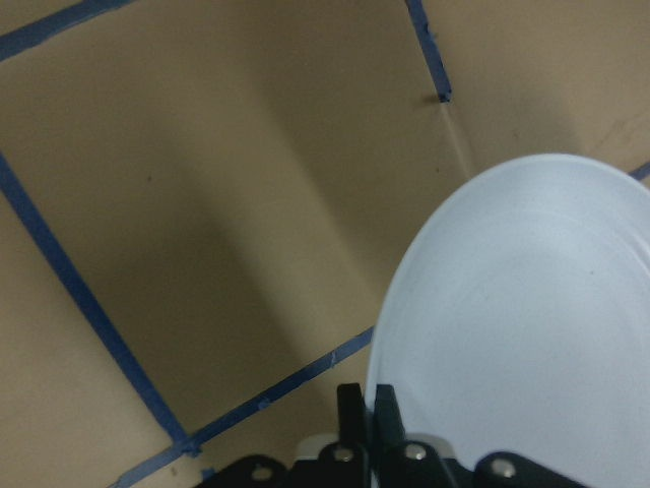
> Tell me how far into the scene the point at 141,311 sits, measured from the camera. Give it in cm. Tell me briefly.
Roughly 27.0 centimetres.
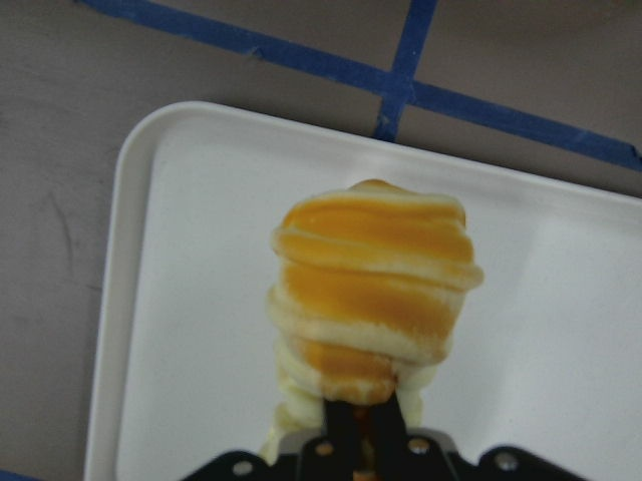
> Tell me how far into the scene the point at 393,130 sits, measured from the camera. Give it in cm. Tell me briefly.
Roughly 19.7 centimetres.
